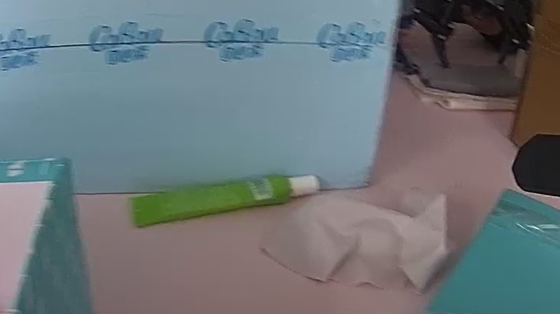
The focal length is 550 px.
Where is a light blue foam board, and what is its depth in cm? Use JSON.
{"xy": [119, 28], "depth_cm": 38.1}
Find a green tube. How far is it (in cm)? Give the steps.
Position in the image: (221, 200)
Opposite edges: (131, 212), (318, 180)
Apparent size = sqrt((318 - 131)**2 + (212 - 180)**2) = 190 px
Actual size ~ 15.8 cm
Distance from the camera = focal length * actual size / apparent size = 550 * 15.8 / 190 = 45.7 cm
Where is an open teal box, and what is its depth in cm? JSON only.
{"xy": [49, 255], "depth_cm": 23.6}
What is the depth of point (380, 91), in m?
0.43
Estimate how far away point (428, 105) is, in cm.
65.6
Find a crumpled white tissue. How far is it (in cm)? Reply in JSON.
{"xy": [360, 244], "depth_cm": 40.1}
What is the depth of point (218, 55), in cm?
39.9
